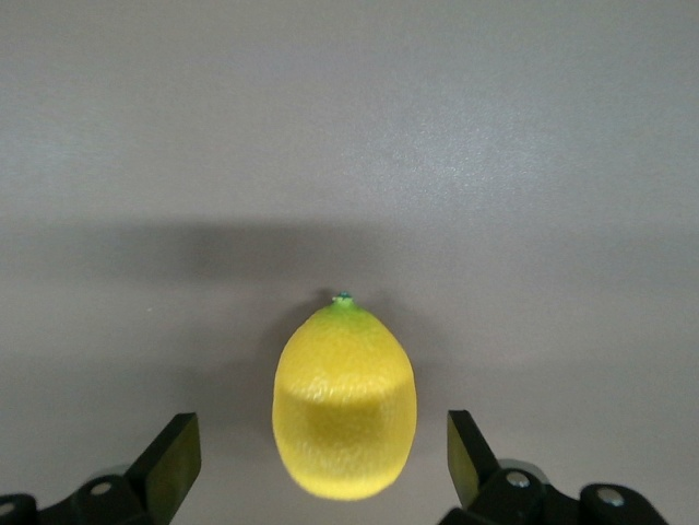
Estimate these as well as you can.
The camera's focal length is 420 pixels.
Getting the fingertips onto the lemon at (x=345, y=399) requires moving 0.8 cm to the right, 1.2 cm up and 1.0 cm back.
